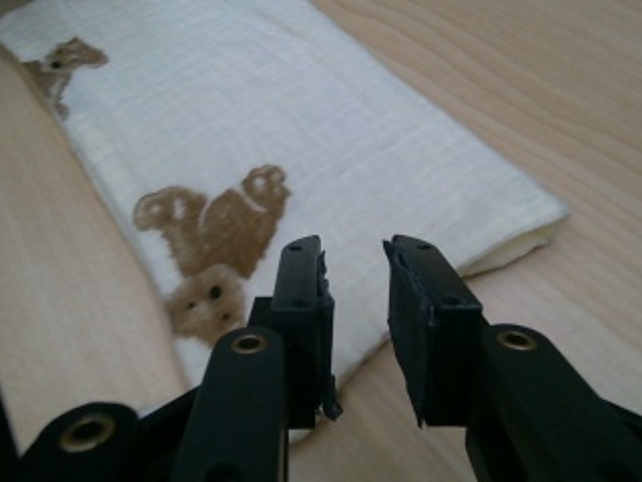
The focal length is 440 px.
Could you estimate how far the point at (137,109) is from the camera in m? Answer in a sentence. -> The camera is 0.219 metres from the point at (137,109).
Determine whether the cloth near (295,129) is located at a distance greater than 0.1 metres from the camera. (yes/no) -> Yes.
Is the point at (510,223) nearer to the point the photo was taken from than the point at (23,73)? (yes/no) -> Yes.
